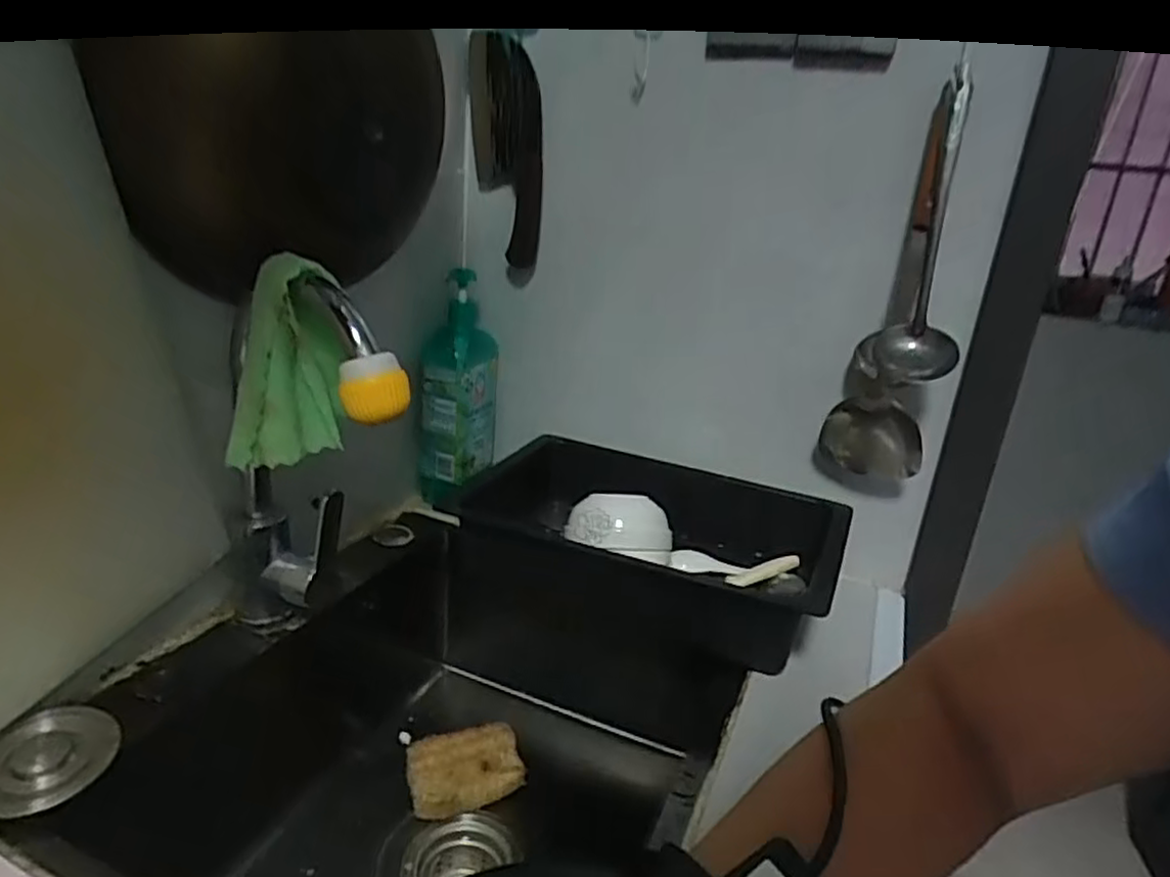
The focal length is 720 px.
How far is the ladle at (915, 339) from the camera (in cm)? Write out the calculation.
Opposite edges: (955, 69), (942, 378)
True size ≈ 26.9 cm
Apparent size = √((955 − 942)² + (378 − 69)²) = 309 px
Depth = focal length × true size ÷ apparent size = 720 × 26.9 ÷ 309 = 62.7 cm
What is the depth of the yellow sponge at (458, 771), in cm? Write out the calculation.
Opposite edges: (408, 786), (523, 761)
True size ≈ 11.3 cm
Apparent size = √((523 − 408)² + (786 − 761)²) = 118 px
Depth = focal length × true size ÷ apparent size = 720 × 11.3 ÷ 118 = 68.9 cm
